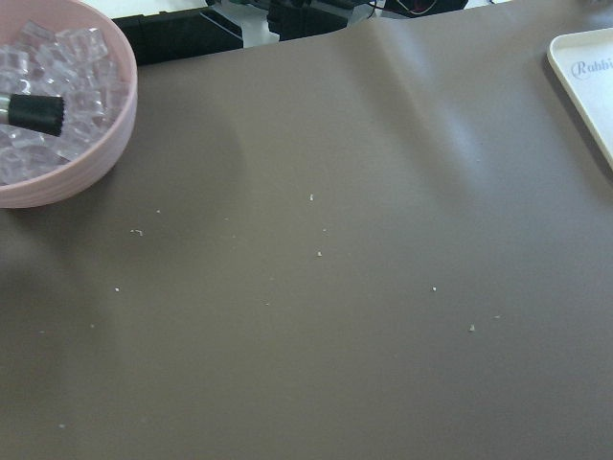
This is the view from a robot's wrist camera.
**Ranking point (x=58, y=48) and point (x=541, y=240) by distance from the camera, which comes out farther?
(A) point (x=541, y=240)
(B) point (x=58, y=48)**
(A) point (x=541, y=240)

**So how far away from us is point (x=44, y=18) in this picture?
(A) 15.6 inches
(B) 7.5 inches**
(A) 15.6 inches

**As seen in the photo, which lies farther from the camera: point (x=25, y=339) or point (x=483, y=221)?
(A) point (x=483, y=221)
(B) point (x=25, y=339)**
(A) point (x=483, y=221)

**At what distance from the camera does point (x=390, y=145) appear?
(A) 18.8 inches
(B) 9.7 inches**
(A) 18.8 inches

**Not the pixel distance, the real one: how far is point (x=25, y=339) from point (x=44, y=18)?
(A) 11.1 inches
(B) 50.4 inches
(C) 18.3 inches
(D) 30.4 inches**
(A) 11.1 inches

